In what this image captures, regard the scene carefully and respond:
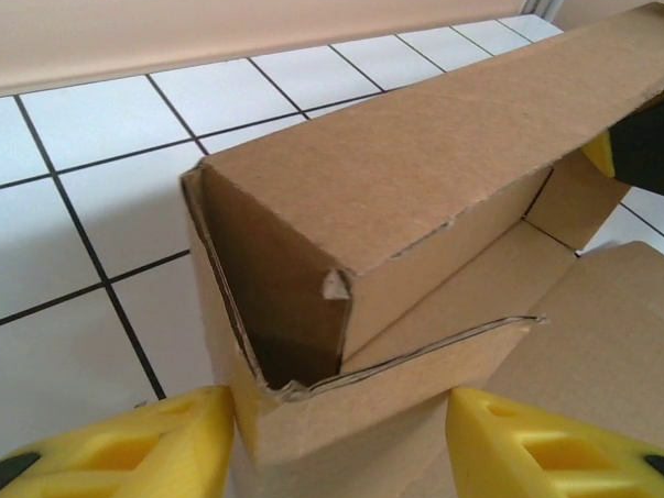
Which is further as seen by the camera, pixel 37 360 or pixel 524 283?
pixel 524 283

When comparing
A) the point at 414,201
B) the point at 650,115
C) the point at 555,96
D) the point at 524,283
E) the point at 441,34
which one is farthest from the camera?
the point at 441,34

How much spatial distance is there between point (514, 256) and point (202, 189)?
0.280 m

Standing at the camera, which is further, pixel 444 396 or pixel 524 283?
pixel 524 283

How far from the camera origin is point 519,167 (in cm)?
9.2

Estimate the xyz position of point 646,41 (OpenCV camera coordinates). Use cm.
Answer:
(12.3, -8.1, 16.9)

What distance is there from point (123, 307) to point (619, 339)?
12.19 inches

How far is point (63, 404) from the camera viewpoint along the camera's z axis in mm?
201

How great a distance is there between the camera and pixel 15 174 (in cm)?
28.2

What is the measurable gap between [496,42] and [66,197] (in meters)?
0.536

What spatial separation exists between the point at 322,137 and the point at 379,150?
1.2cm

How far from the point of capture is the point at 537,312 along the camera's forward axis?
287 millimetres

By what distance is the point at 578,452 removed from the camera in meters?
0.070

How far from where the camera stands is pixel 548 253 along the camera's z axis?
32.3 centimetres

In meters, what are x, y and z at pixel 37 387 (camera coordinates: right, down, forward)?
(-0.139, 0.065, 0.203)

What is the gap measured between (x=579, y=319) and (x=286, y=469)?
0.272 meters

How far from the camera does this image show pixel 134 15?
377 millimetres

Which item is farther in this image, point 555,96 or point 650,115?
point 650,115

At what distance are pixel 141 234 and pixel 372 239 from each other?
0.234 meters

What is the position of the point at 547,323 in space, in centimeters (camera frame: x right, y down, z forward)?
(14.1, 4.9, 28.2)

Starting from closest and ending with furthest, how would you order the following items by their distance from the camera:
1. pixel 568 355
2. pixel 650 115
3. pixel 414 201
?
pixel 414 201
pixel 650 115
pixel 568 355

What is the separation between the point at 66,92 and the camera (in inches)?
13.47

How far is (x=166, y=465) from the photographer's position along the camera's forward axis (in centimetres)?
6.2
